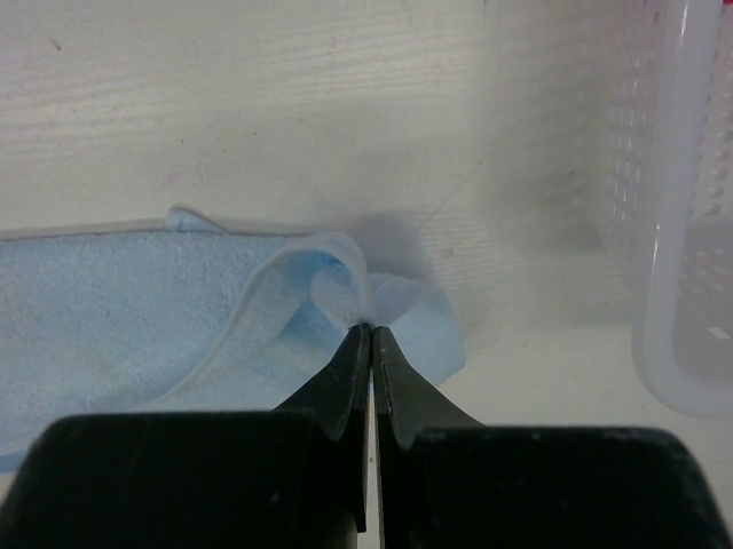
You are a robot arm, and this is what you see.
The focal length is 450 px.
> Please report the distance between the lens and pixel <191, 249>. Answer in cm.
23.2 cm
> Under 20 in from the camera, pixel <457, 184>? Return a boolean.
True
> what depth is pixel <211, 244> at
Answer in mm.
230 mm
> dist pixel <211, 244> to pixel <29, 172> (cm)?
9.3 cm
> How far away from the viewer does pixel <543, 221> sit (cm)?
24.2 cm
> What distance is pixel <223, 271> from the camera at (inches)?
9.4 in
